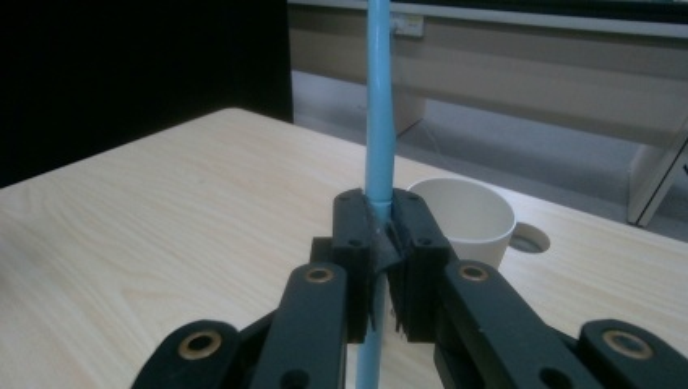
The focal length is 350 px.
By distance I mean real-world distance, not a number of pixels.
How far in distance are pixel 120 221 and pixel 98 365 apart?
17.4 centimetres

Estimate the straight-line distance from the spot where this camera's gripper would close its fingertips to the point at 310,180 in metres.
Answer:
0.333

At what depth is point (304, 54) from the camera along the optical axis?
5.462 ft

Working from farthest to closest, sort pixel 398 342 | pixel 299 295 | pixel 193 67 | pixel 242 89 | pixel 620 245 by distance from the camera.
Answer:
pixel 242 89 > pixel 193 67 > pixel 620 245 > pixel 398 342 > pixel 299 295

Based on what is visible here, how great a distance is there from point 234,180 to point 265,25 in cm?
97.3

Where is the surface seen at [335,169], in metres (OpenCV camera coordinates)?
(-0.011, -0.033, 0.466)

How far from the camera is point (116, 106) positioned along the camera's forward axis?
917 mm

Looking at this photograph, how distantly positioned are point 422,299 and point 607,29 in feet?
3.605

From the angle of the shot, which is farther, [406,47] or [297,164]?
[406,47]

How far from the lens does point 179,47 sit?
1012mm

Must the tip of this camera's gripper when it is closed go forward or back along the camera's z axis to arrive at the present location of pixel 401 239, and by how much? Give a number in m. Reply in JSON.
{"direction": "back", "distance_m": 0.028}

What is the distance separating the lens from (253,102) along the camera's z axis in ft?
4.268

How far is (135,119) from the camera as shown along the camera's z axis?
96.9 centimetres

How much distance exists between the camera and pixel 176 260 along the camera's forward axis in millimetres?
330

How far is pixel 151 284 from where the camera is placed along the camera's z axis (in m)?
0.305

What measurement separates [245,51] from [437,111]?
1260 millimetres

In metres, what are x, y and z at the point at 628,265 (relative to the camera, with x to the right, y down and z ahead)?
(0.263, 0.065, 0.323)

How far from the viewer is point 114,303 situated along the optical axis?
11.35 inches

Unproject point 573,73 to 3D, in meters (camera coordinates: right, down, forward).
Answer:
(0.732, -0.384, 1.113)

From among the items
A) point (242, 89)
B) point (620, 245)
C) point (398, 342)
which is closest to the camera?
point (398, 342)

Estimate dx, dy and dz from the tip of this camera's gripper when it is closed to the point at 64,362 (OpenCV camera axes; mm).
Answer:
(-206, 112, 134)

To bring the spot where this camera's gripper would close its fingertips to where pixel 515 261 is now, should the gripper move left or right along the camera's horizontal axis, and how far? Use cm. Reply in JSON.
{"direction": "right", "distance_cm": 15.0}

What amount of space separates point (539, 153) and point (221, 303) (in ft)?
5.940

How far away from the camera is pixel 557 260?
0.328 metres

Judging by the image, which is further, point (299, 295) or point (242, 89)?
point (242, 89)

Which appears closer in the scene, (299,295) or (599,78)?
(299,295)

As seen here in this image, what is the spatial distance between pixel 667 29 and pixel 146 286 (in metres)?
1.129
